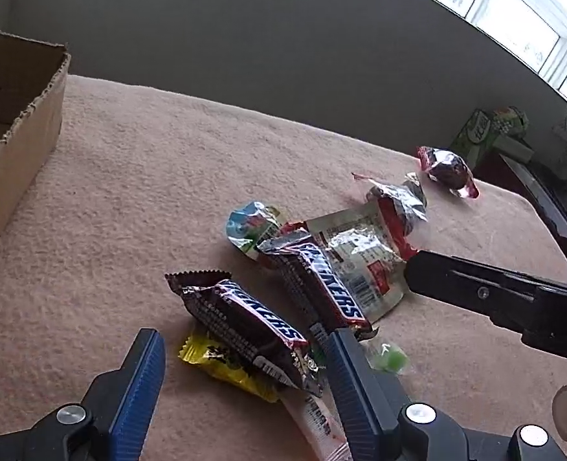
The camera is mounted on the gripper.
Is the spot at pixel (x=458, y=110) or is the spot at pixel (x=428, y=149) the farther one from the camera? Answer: The spot at pixel (x=458, y=110)
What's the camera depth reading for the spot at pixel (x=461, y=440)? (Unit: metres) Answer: 0.069 metres
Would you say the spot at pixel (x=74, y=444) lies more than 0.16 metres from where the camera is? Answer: Nope
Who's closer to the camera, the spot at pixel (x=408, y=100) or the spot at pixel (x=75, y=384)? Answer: The spot at pixel (x=75, y=384)
